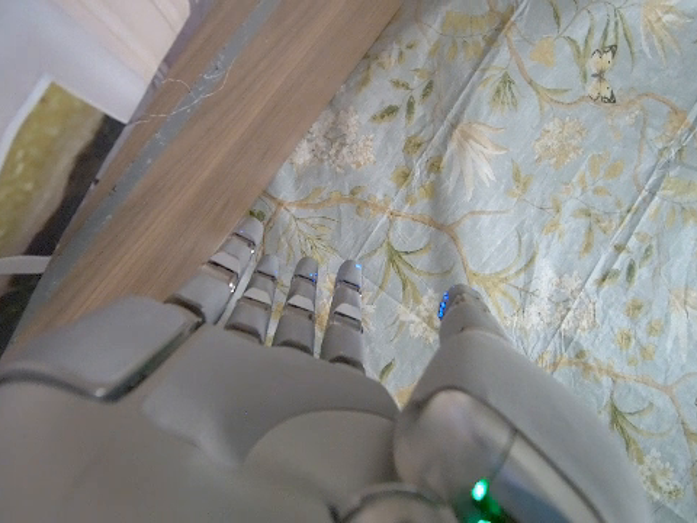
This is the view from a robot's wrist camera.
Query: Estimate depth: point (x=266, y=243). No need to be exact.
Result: 0.49 m
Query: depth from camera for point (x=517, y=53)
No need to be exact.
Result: 0.53 m
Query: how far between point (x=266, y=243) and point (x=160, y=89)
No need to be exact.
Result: 0.31 m
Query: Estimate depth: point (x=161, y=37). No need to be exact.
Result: 0.15 m
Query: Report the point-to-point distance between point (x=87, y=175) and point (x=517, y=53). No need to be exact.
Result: 0.60 m
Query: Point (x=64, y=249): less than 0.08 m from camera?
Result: no
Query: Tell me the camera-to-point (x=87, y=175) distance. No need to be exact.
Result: 0.16 m
